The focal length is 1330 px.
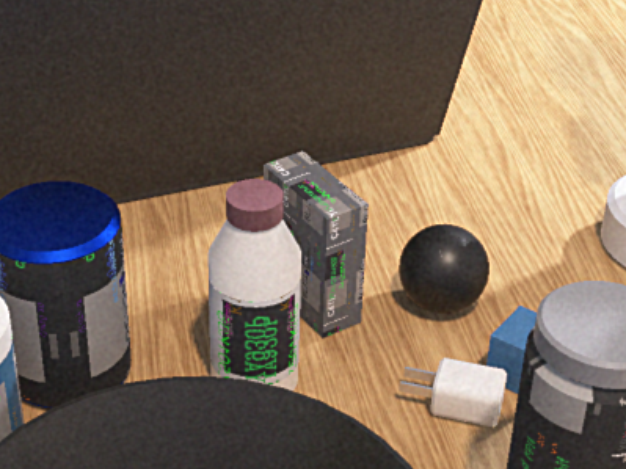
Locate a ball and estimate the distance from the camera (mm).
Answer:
(444,269), 779 mm

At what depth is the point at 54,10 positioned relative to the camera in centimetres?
73.8

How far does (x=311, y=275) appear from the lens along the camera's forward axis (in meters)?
0.777

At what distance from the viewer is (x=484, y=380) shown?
730 mm

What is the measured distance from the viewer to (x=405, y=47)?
0.875m

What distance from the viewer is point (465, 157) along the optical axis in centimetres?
95.8

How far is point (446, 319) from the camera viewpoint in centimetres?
81.0

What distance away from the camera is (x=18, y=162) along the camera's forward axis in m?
0.829

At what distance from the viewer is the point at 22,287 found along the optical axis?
0.682m
